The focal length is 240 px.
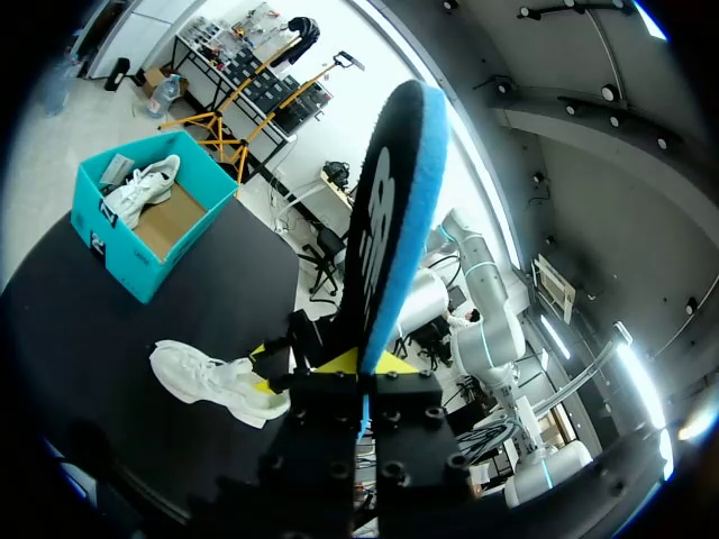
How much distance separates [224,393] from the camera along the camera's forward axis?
0.982 ft

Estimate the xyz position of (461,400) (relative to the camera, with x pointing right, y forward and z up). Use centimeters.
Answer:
(221.2, 447.3, -313.9)

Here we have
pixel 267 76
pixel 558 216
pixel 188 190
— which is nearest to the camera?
pixel 188 190

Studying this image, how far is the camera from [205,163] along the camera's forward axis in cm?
53.2

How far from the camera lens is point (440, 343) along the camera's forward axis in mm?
3788

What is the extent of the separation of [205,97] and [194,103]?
0.590ft

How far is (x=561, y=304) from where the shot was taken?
327.8 centimetres

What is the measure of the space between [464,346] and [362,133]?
3.057 m

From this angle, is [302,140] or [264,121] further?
[302,140]

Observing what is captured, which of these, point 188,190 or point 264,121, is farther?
point 264,121

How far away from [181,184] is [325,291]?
7.239 ft

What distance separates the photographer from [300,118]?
2255 mm

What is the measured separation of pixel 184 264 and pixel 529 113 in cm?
318.5

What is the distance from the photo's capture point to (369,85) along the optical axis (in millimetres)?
2474

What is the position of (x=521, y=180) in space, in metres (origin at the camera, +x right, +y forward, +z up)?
(2.631, 3.161, 1.407)

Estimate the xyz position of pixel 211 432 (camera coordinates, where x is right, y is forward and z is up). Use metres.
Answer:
(-0.288, 0.286, -0.317)

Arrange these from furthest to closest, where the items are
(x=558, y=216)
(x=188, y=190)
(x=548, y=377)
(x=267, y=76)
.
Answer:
(x=548, y=377) > (x=558, y=216) > (x=267, y=76) > (x=188, y=190)

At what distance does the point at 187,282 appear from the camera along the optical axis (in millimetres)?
450

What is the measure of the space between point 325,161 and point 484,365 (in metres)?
3.116

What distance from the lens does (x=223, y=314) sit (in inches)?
19.72

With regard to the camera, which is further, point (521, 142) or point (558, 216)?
point (558, 216)

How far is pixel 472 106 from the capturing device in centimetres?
249.6

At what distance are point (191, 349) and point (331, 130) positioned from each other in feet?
10.212
